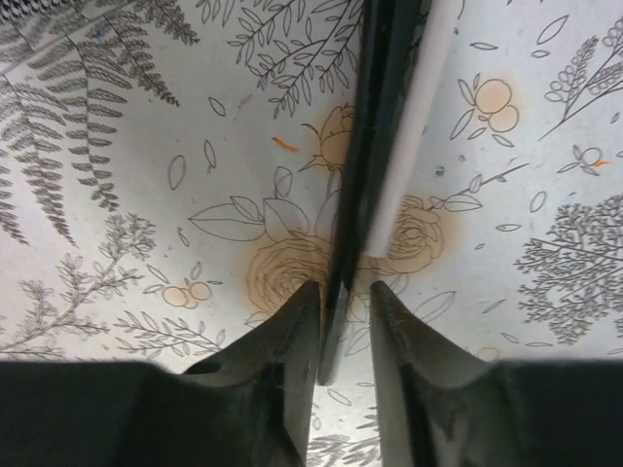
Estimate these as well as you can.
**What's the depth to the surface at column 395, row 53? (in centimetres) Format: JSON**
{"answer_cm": 11.5}

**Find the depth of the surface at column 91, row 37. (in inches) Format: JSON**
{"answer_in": 4.9}

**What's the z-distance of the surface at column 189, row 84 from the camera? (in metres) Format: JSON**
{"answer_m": 0.127}

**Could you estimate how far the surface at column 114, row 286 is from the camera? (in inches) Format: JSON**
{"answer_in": 6.5}

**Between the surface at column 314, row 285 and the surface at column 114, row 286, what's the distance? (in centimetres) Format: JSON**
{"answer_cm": 7.9}

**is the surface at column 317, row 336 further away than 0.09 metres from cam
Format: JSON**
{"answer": true}

